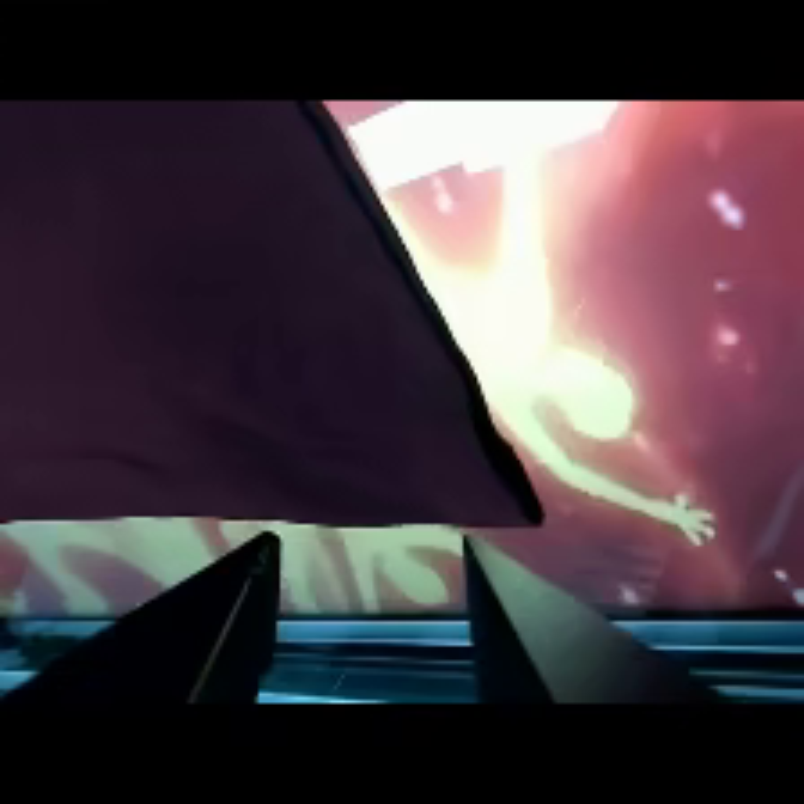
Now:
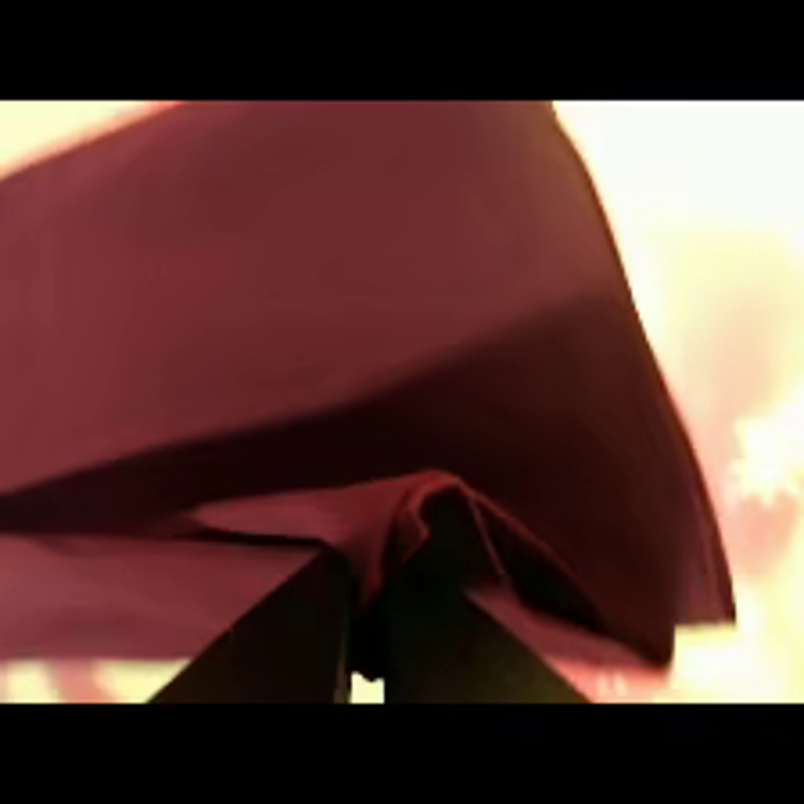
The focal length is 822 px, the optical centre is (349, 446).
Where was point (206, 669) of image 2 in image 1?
on the gripper
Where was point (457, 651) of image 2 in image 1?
on the gripper
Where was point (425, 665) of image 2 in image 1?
on the gripper
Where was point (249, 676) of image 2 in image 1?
on the gripper
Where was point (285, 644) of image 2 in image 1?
on the gripper
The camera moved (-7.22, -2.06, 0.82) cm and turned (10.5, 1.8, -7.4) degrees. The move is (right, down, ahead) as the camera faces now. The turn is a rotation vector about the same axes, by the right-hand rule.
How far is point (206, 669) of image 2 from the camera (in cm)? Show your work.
Same point in image 1: it moves with the camera, so can't triangulate
Depth ≈ 10.5 cm
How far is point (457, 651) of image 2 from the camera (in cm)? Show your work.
Same point in image 1: it moves with the camera, so can't triangulate
Depth ≈ 11.2 cm
